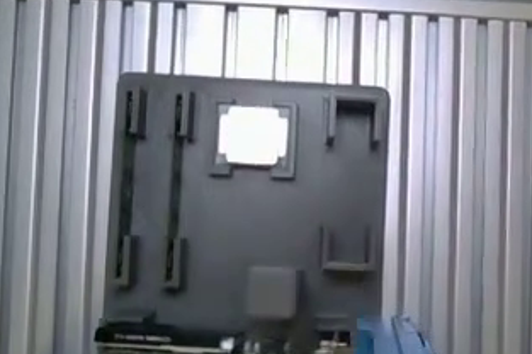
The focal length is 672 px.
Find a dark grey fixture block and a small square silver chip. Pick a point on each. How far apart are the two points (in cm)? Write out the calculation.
Dark grey fixture block: at (245, 237), depth ≈ 50.0 cm
Small square silver chip: at (252, 137), depth ≈ 49.4 cm
Difference across the image ≈ 7.4 cm
Depth difference = 50.0 − 49.4 = 0.6 cm
Total distance = √(difference across the image² + depth difference²) = √(7.4² + 0.6²) = 7.4 cm
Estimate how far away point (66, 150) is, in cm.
50.2
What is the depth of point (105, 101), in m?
0.505
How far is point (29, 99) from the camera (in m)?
0.499
